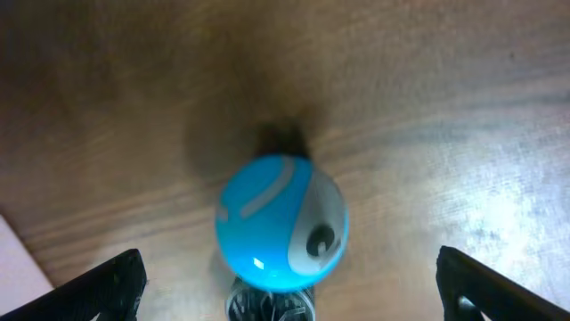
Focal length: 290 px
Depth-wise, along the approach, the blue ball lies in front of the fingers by 18 mm.
